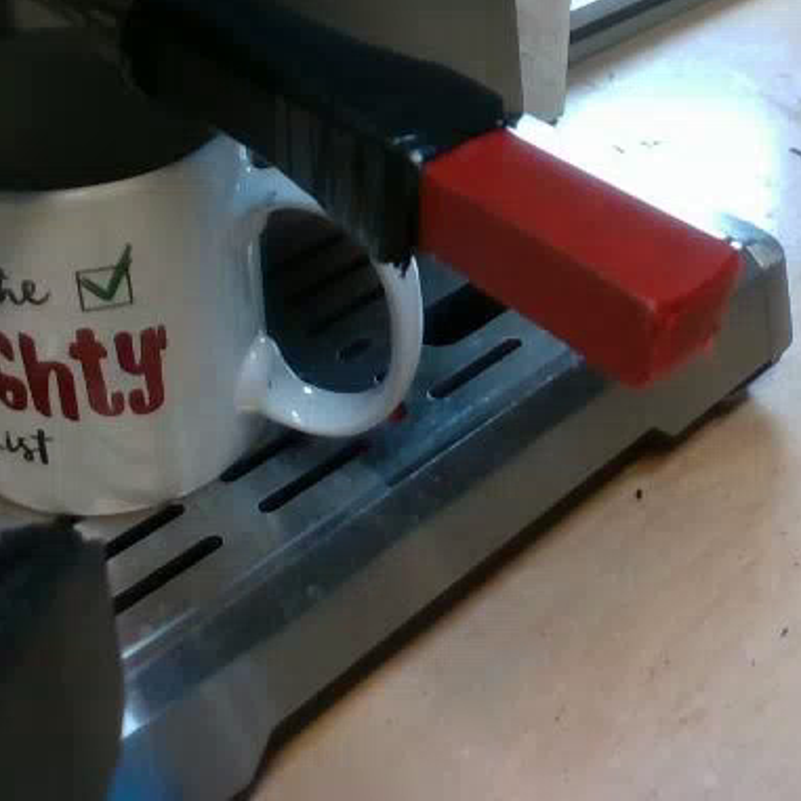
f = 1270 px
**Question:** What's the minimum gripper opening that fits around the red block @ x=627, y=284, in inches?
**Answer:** 0.9 in

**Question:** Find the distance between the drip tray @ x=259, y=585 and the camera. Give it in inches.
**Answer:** 12.0 in

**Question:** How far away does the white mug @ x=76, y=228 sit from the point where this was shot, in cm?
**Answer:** 26.4 cm

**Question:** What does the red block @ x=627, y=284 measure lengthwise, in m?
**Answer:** 0.049 m

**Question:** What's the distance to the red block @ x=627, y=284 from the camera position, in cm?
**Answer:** 17.2 cm

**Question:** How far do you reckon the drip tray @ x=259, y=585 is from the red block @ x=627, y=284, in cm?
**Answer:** 16.6 cm

